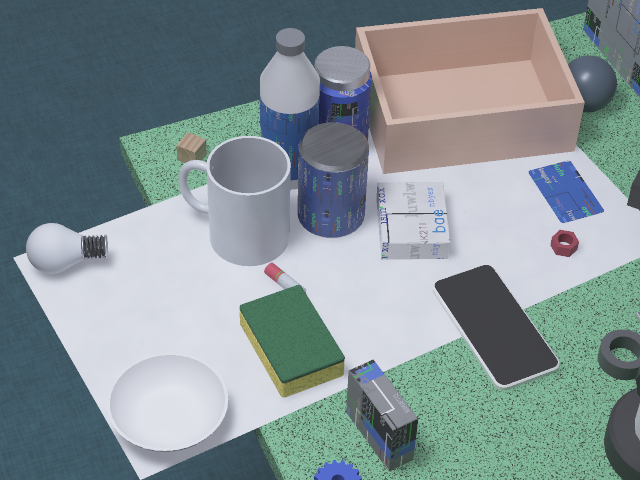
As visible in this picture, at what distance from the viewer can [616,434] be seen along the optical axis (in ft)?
4.76

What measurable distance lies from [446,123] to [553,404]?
34.9 cm

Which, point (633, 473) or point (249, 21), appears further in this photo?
point (249, 21)

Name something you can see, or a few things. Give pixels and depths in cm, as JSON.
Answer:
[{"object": "box", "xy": [381, 415], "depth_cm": 141.8}]

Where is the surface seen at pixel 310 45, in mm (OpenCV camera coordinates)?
(-19, -386, 3033)

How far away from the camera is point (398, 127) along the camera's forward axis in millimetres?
1674

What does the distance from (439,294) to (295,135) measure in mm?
232

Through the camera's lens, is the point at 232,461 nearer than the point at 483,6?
Yes

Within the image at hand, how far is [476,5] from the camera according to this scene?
3.13 meters

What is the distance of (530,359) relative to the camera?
1541 mm

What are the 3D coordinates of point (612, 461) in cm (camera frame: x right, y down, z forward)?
(27.9, 21.1, 145.7)

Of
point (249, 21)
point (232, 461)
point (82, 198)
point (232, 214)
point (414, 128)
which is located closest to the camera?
point (232, 214)

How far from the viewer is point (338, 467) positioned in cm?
144.7

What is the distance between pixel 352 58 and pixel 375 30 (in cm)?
12.0

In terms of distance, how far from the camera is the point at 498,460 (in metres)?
1.47

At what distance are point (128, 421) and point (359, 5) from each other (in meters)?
1.79

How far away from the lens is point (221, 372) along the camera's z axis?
5.025 ft

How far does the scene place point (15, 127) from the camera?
2857mm
